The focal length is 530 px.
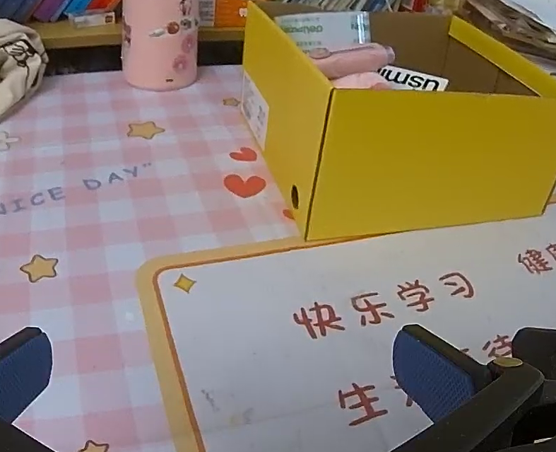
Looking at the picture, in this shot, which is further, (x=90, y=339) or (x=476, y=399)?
(x=90, y=339)

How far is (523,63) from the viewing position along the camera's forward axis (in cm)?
45.1

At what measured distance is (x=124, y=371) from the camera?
27.9 cm

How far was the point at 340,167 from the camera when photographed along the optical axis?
1.161 ft

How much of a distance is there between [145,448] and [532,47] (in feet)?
2.333

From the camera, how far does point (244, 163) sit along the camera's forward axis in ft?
1.529

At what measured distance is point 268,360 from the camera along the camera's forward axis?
0.983 ft

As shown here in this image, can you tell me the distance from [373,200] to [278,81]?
0.124m

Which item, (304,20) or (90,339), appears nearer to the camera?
(90,339)

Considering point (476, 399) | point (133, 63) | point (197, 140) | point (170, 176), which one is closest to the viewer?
point (476, 399)

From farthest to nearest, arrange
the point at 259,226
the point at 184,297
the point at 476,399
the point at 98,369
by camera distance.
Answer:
1. the point at 259,226
2. the point at 184,297
3. the point at 98,369
4. the point at 476,399

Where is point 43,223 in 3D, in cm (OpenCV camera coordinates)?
(-17.4, 0.0, 36.7)

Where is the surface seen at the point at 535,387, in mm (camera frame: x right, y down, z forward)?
(48, 30, 86)

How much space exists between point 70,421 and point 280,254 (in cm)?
18.7

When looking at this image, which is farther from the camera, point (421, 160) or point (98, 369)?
point (421, 160)

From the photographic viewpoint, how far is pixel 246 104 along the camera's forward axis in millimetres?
523

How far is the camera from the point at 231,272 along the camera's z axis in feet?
1.160

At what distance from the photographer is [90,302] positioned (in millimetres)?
315

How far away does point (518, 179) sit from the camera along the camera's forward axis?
16.35 inches

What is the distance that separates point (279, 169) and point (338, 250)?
9.0 centimetres

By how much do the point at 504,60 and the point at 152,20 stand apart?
0.367 metres

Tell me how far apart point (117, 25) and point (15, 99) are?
18.5cm

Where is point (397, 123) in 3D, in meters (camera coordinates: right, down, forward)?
(0.081, -0.068, 0.344)
